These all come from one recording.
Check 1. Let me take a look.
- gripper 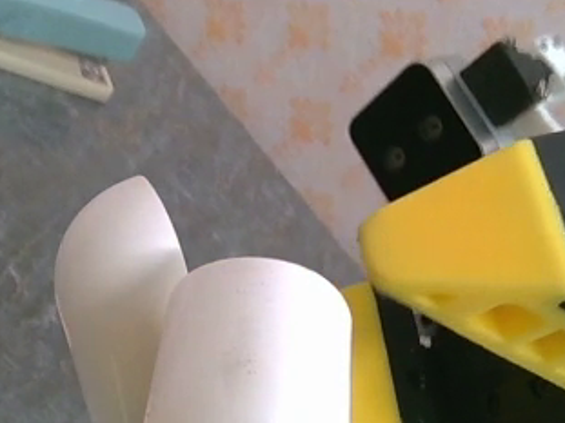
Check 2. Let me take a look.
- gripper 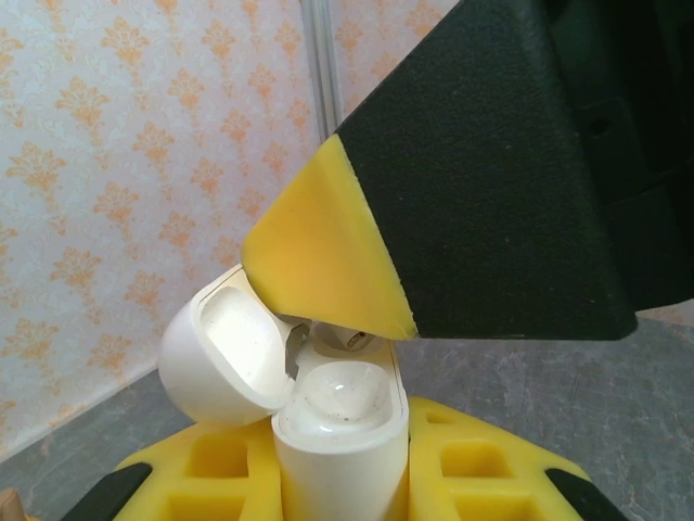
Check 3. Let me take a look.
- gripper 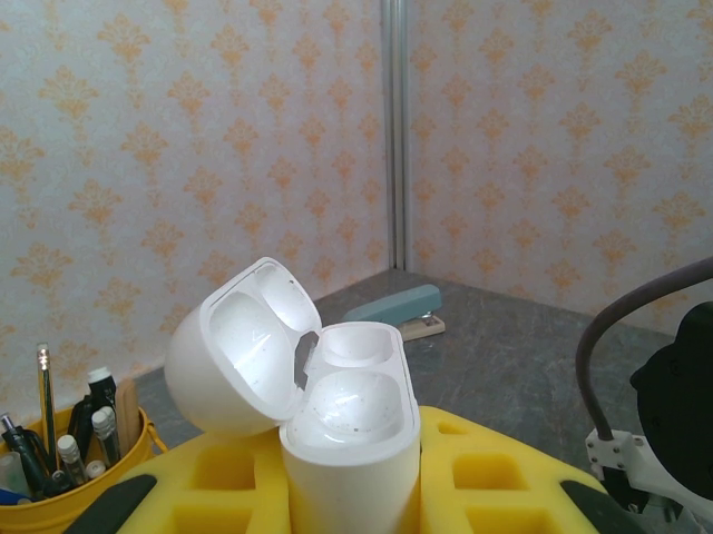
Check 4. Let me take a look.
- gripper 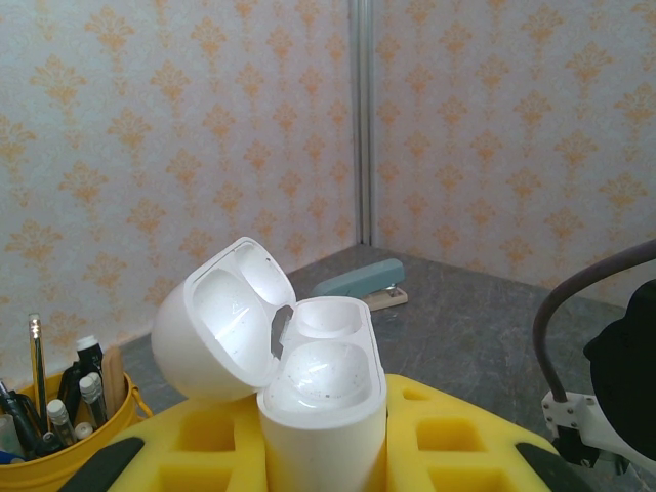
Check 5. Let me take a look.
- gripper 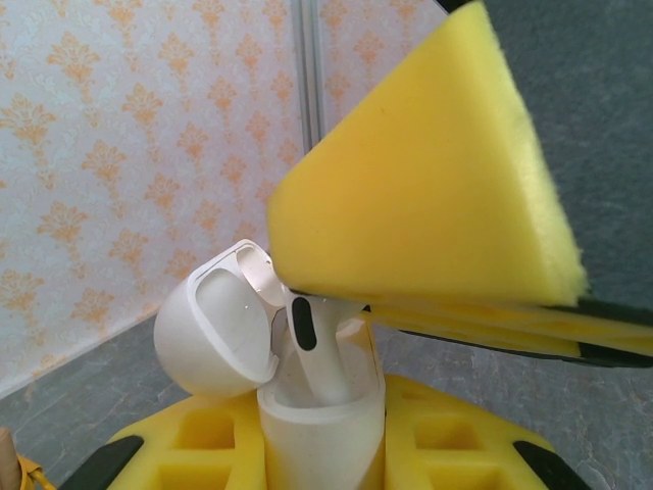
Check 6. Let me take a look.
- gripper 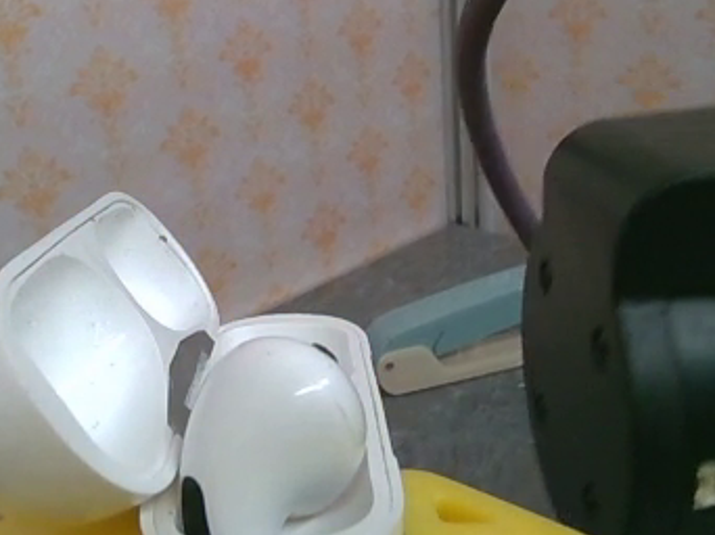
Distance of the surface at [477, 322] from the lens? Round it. ~0.60 metres
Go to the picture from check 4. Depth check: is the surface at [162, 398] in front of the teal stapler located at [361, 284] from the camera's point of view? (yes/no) Yes
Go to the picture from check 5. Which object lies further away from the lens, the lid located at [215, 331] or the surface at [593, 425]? The surface at [593, 425]
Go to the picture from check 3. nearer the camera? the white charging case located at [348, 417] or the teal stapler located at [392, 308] The white charging case
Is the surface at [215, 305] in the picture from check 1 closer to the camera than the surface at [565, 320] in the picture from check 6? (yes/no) Yes
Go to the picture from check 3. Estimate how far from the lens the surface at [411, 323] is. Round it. ~0.63 metres
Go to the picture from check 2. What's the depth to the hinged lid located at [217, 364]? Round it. ~0.06 metres
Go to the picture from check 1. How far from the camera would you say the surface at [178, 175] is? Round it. ~0.55 metres
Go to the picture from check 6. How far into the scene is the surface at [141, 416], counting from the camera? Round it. ~0.07 metres
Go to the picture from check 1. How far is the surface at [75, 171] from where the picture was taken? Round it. ~0.46 metres
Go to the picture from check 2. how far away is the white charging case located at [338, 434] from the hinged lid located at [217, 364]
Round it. ~0.02 metres
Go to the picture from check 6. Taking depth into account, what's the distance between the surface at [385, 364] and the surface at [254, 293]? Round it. ~0.22 metres
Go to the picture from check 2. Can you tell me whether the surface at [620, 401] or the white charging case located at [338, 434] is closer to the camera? The white charging case located at [338, 434]
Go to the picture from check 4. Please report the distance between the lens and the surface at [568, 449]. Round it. ~0.25 metres
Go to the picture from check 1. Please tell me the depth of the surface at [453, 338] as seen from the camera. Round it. ~0.22 metres
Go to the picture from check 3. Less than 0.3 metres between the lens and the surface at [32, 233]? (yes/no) No
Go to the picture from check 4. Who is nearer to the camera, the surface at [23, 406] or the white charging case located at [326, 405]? The white charging case located at [326, 405]
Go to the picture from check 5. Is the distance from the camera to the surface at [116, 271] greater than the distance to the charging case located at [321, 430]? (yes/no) Yes
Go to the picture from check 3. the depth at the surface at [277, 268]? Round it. ~0.10 metres
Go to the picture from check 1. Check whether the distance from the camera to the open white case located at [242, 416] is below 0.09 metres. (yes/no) Yes
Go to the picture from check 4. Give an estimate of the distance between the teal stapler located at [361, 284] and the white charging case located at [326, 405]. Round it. ~0.54 metres
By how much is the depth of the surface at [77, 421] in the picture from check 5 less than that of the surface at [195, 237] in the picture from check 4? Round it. 0.24 metres
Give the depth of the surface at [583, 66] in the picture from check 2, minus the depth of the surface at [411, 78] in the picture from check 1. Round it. -0.18 metres
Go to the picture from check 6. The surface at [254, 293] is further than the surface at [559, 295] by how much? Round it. ~0.63 metres
